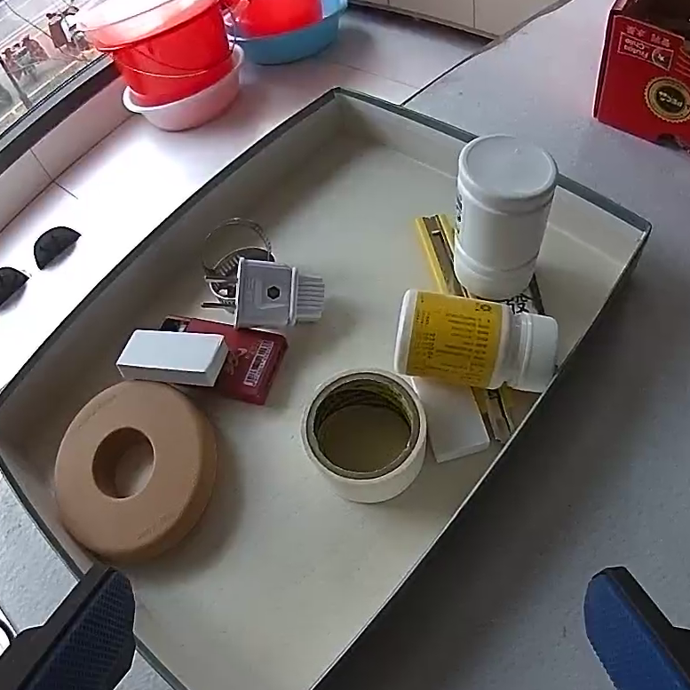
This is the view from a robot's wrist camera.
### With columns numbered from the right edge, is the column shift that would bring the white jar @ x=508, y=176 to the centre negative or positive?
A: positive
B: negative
A

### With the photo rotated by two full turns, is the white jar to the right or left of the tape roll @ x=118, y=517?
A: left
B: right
B

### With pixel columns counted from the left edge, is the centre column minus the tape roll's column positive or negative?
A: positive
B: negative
A

